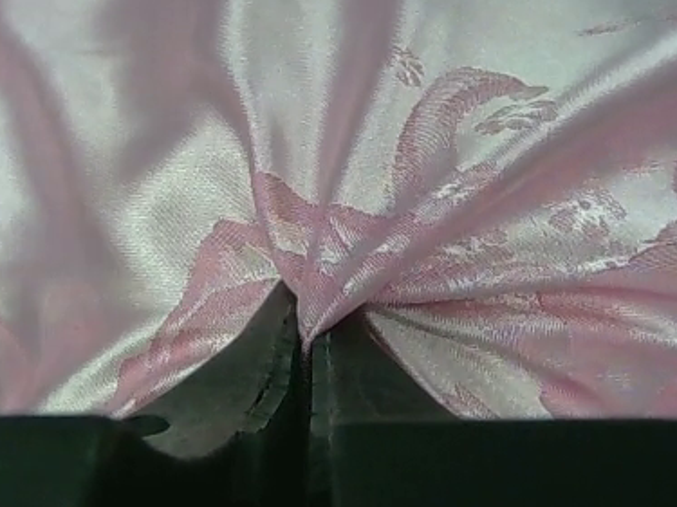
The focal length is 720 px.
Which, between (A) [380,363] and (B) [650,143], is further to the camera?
(B) [650,143]

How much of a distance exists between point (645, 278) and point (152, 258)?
11.0 centimetres

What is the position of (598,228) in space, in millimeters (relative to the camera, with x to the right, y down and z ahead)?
(56, -6, 153)

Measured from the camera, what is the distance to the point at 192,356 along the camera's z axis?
0.157 m

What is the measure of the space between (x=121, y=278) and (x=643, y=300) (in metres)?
0.117

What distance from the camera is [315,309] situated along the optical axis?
0.401 feet

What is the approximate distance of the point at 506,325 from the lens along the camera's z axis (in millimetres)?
150

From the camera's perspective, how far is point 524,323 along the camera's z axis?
0.491ft

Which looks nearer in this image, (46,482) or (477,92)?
(46,482)

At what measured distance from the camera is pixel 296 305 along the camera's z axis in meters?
0.124

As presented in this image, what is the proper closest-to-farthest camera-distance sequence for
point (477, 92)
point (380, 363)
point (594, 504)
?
point (594, 504) → point (380, 363) → point (477, 92)

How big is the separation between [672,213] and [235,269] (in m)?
0.097

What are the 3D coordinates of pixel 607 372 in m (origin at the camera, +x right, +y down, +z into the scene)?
(0.055, 0.024, 0.149)

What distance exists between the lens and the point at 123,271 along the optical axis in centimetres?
17.1

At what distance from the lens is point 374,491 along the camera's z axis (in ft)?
0.107

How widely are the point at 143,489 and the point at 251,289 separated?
117 mm

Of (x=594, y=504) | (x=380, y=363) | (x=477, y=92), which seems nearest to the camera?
(x=594, y=504)

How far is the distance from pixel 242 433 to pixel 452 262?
8.4 cm

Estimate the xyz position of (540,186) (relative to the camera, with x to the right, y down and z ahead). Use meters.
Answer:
(0.043, -0.014, 0.152)

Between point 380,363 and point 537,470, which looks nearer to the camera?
point 537,470

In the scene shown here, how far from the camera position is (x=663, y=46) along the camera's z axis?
0.160 metres

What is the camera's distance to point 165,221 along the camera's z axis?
171 millimetres
